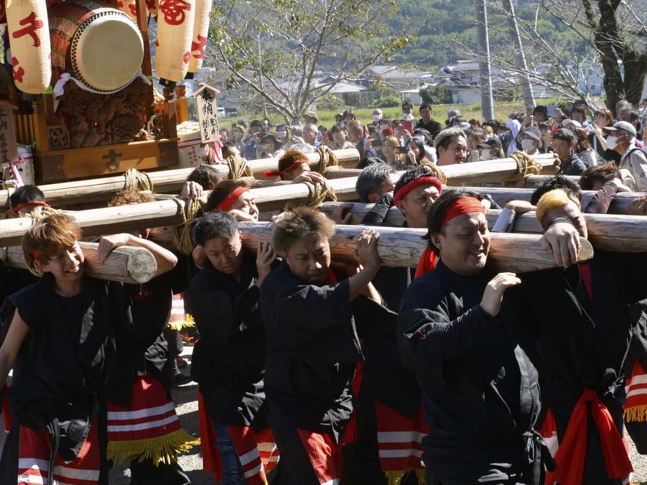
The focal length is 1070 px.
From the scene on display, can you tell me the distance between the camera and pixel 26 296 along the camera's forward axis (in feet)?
15.9

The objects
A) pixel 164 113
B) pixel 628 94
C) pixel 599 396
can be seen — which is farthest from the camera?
pixel 628 94

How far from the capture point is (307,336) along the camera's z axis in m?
4.48

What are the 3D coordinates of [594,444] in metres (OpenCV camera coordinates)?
(1.16, 0.86, 4.52)

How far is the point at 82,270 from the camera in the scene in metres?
4.86

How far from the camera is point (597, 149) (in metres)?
10.6

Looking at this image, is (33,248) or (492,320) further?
(33,248)

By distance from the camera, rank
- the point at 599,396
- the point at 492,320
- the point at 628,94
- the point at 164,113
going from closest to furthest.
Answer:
the point at 492,320, the point at 599,396, the point at 164,113, the point at 628,94

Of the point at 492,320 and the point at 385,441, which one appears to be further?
the point at 385,441

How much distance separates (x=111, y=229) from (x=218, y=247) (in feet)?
2.31

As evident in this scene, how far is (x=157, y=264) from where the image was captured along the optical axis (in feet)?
15.7

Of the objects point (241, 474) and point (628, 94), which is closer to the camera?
point (241, 474)

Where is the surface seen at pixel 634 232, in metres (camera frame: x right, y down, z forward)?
(1.12, -0.03, 3.83)

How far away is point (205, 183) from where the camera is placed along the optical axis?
605 cm

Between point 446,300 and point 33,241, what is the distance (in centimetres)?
198

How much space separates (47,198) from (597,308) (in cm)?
345

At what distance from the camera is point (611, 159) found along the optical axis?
28.9 ft

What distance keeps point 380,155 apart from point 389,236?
4.92 meters

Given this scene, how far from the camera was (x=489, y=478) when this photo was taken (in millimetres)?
3677

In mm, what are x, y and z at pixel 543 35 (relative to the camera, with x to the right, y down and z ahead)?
(4141, -3883, 20053)

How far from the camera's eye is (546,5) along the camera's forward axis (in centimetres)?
1608

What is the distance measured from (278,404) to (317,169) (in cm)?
294

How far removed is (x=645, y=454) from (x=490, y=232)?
240cm
